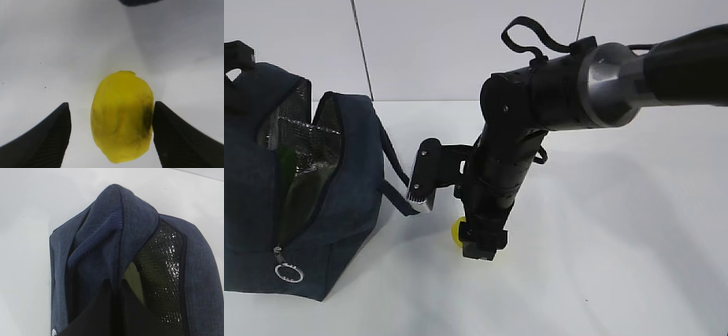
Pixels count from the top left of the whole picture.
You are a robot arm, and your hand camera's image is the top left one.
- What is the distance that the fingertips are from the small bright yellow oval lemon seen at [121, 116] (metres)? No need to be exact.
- 0.01 m.
